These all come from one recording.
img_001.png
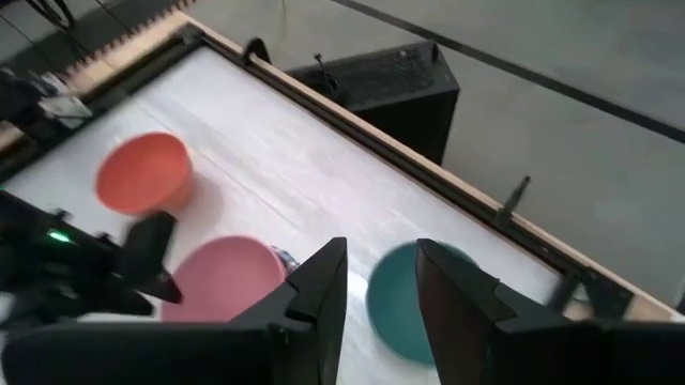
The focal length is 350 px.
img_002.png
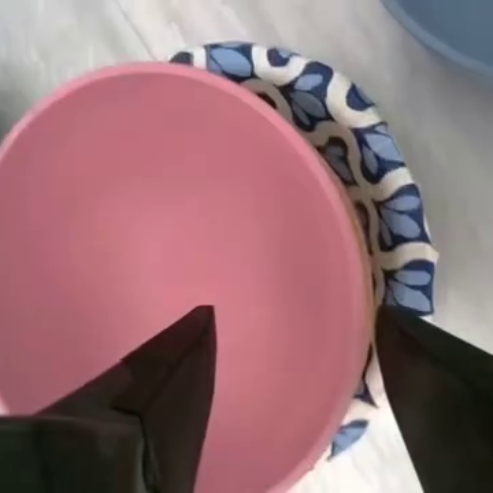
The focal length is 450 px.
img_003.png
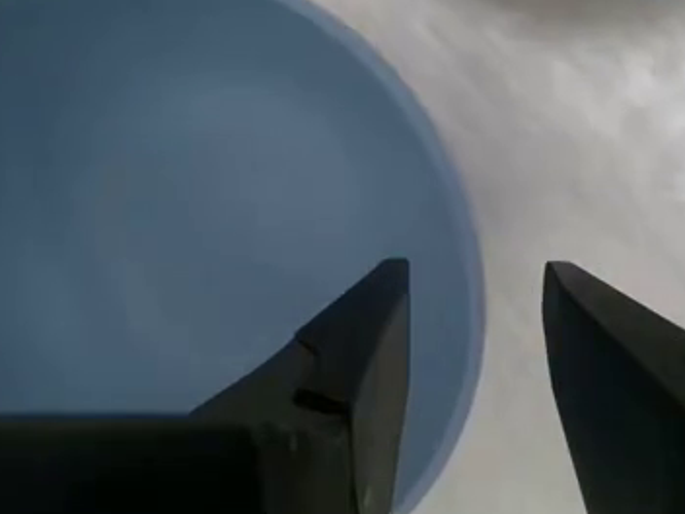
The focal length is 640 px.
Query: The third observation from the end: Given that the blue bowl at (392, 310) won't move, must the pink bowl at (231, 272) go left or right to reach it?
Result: right
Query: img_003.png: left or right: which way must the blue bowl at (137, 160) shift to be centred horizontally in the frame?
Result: right
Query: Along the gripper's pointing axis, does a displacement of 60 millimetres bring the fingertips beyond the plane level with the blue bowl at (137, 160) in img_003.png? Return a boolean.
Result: false
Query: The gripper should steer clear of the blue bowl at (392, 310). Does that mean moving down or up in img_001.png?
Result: up
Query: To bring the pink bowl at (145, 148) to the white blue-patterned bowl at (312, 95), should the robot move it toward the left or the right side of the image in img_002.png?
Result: right
